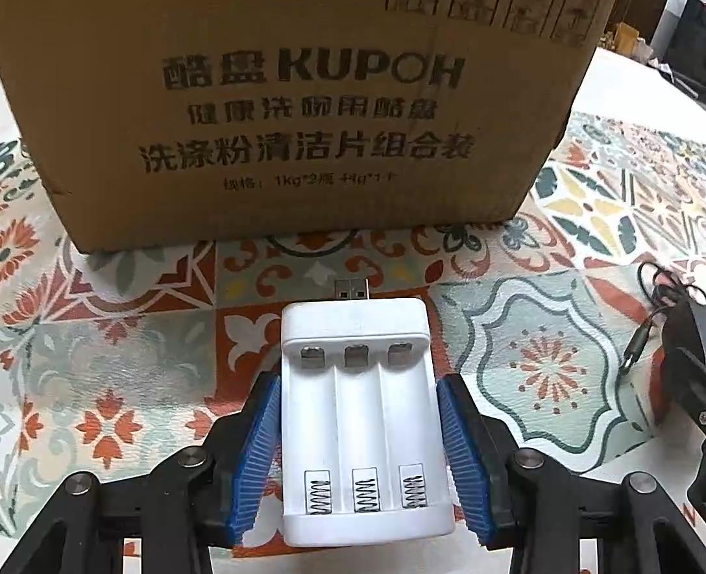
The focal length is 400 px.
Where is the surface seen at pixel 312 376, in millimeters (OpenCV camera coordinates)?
(-12, 27, 117)

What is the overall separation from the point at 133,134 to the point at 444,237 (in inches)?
5.85

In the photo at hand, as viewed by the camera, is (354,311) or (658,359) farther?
(658,359)

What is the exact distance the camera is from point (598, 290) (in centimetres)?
18.5

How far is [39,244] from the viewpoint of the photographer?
169mm

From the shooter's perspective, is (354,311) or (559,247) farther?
(559,247)

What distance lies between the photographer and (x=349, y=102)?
0.129 meters

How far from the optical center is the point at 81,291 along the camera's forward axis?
0.513 ft

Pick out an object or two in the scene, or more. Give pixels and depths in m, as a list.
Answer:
- white three-slot battery charger (361,426): 0.109 m
- brown cardboard box (300,100): 0.125 m

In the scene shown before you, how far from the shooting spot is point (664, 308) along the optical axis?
0.177m

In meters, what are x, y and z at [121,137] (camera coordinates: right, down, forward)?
(-0.084, -0.053, 0.120)

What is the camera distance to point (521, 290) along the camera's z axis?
181 mm

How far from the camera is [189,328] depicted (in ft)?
0.500

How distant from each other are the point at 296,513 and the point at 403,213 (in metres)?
0.138

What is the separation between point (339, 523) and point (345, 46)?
5.47 inches

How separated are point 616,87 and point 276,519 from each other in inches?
23.77

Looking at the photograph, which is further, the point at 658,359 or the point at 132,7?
the point at 658,359

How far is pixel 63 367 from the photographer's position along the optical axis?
0.134 m
